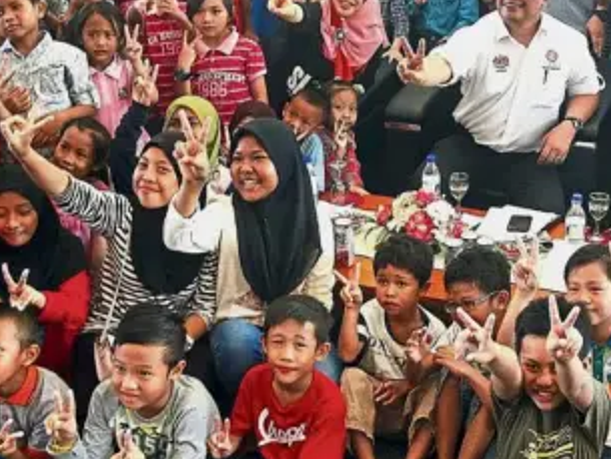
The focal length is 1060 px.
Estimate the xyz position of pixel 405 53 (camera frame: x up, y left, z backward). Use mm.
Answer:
(767, -435, -4569)

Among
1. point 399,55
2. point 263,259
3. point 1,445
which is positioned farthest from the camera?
point 399,55

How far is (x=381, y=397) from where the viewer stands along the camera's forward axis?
3.33 m

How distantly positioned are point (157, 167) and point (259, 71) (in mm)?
1319

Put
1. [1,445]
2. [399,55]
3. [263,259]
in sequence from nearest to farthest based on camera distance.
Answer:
[1,445]
[263,259]
[399,55]

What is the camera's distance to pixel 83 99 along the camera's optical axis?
4.14m

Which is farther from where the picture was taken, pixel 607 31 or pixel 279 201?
pixel 607 31

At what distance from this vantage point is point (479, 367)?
3.09 metres

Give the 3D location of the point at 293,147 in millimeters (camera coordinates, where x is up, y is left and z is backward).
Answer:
(264, 37, -3409)

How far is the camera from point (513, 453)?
278 cm

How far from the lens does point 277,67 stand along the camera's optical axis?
17.3 ft

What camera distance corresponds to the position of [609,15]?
514 cm

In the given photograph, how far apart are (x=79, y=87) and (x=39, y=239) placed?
949 mm

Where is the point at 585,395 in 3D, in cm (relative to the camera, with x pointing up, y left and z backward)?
(-42, -71, -264)

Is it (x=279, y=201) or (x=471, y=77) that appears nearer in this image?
(x=279, y=201)

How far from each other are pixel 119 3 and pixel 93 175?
1760mm

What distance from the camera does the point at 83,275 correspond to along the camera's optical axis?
338 cm

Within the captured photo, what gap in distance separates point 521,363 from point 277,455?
2.53 feet

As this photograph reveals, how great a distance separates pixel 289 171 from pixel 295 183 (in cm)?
5

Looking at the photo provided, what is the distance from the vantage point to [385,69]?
17.0 ft

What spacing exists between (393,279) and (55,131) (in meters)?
1.49

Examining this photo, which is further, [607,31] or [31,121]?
[607,31]

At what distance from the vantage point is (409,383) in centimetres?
332
